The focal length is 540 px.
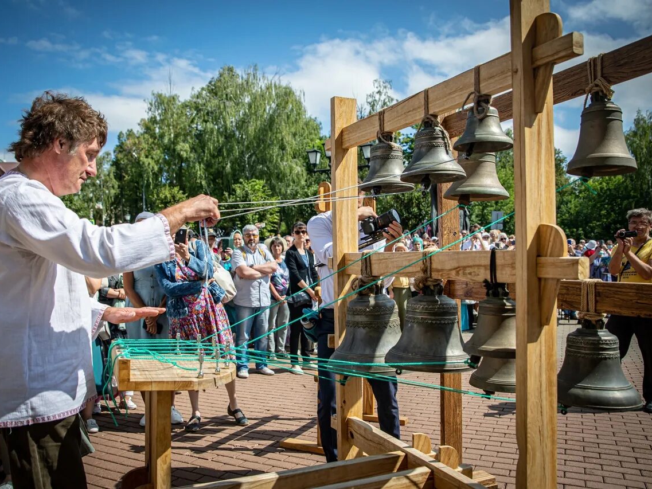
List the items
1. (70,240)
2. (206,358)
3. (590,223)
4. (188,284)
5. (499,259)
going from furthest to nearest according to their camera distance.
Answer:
(590,223), (188,284), (206,358), (499,259), (70,240)

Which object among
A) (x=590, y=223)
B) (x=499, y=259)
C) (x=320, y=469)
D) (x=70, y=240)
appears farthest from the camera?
(x=590, y=223)

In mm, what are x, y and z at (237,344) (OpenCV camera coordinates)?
(-1229, 1386, 7436)

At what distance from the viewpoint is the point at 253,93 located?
101ft

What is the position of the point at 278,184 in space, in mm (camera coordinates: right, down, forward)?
(-2623, -3316, 29668)

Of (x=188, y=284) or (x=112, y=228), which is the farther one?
(x=188, y=284)

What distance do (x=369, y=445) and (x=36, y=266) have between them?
2.08 m

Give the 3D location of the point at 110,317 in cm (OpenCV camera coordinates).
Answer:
(-107, 36, 266)

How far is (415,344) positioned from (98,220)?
4283cm

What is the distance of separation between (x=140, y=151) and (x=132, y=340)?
3511 cm

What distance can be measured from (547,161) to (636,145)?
4233 centimetres

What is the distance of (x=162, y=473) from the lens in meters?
2.96

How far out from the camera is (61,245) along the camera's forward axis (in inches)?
75.5

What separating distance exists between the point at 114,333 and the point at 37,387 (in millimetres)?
4604

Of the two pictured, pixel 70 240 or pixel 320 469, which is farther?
pixel 320 469

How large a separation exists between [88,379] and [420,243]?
899 cm

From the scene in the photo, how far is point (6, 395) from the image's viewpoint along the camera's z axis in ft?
6.61

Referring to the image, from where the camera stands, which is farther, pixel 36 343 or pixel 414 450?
pixel 414 450

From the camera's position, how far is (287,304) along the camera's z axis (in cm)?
898

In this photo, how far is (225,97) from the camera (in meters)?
31.2

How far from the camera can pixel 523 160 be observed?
206 cm

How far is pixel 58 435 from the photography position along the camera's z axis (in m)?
2.12

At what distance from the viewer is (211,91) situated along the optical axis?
33.6m
